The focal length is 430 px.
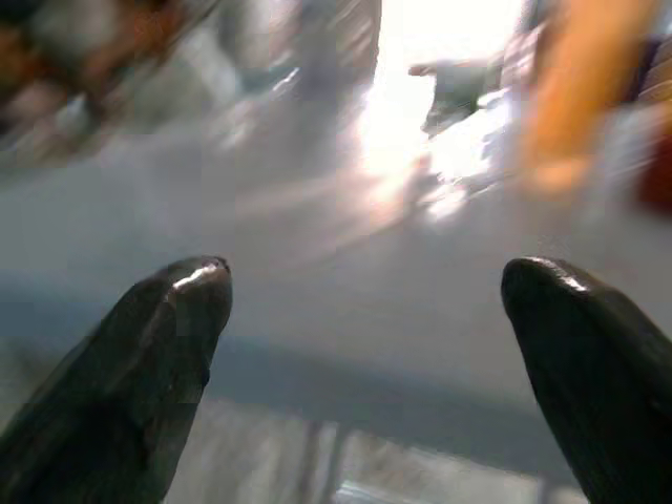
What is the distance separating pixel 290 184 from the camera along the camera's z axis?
288 millimetres

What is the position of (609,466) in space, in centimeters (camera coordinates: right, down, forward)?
(4.2, 3.4, 6.4)

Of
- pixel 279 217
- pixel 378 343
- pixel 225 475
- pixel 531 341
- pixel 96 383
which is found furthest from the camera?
pixel 225 475

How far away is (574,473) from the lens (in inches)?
2.84

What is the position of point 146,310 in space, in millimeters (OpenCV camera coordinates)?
(-31, 10, 68)

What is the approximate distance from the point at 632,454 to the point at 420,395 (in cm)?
8.7

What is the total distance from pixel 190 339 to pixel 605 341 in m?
0.070

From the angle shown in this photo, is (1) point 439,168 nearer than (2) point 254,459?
Yes

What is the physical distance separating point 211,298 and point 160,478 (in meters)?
0.033

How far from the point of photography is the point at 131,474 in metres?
0.061

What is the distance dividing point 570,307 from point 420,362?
8.4 cm

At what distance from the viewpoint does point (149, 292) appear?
0.237 feet

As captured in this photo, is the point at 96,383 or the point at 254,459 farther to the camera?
the point at 254,459

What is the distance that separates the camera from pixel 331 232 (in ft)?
0.756

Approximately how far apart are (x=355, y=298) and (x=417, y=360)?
4.0cm

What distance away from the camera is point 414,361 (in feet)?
0.499

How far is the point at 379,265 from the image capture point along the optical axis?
206 millimetres

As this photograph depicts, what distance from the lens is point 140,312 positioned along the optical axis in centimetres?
6.8

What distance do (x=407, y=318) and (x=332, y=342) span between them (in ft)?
0.113

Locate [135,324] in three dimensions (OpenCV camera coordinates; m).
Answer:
(-0.031, 0.012, 0.065)

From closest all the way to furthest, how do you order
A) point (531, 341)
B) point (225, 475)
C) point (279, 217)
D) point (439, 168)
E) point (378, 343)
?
point (531, 341) → point (378, 343) → point (279, 217) → point (439, 168) → point (225, 475)

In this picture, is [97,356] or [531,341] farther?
[531,341]

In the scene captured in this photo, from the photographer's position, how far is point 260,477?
0.837m
